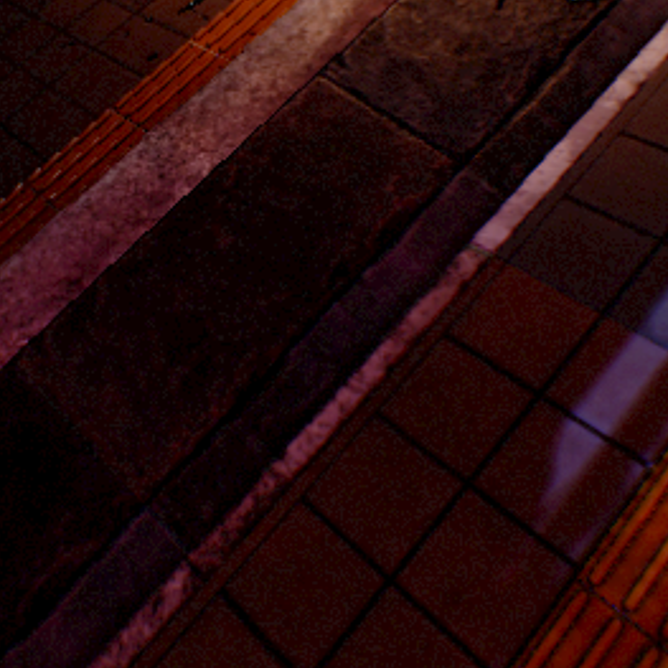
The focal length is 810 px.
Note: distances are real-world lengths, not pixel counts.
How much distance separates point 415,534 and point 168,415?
82cm

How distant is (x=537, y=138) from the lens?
3.11 m

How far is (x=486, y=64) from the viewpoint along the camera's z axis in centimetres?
320

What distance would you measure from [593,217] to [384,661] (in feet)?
5.04

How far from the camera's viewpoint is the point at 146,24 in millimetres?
3653

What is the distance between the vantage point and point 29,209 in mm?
3157

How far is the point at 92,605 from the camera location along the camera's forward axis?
8.29ft

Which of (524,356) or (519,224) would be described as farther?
(519,224)

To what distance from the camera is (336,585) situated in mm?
2483

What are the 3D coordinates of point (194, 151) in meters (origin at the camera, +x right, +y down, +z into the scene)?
(-0.55, -0.71, 3.08)

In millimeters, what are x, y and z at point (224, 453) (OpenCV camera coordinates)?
(-362, 359, 2683)

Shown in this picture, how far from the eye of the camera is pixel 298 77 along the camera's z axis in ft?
10.4

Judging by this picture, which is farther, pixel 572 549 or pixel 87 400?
pixel 87 400

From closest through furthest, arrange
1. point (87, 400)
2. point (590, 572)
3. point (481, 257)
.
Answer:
point (590, 572)
point (87, 400)
point (481, 257)

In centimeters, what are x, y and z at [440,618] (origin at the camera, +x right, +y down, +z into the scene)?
(25, 71, 241)

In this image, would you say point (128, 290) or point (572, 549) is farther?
point (128, 290)

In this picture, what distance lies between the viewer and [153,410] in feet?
8.89

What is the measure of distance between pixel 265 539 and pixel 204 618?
10.7 inches

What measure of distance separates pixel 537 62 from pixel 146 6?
1857mm

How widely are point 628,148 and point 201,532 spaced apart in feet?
6.40

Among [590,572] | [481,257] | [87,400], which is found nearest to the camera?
[590,572]

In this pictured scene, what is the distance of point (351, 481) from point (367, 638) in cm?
41

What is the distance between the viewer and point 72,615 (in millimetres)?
2514
